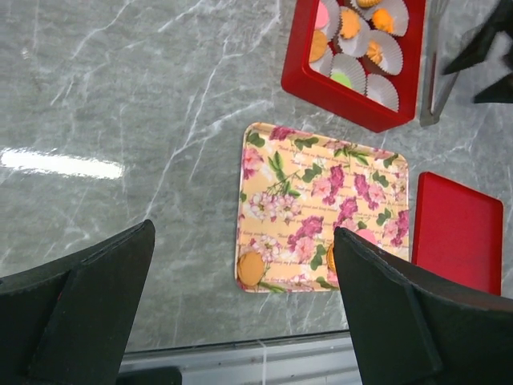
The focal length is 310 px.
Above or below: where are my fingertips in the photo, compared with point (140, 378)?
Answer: In the photo, the fingertips are above point (140, 378).
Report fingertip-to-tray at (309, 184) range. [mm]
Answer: Looks like 304 mm.
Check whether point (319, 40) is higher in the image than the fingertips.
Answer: Yes.
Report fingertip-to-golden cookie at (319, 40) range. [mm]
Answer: Looks like 387 mm.
